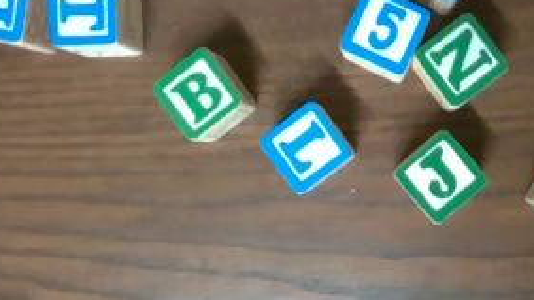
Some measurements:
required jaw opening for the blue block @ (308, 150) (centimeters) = 3.1
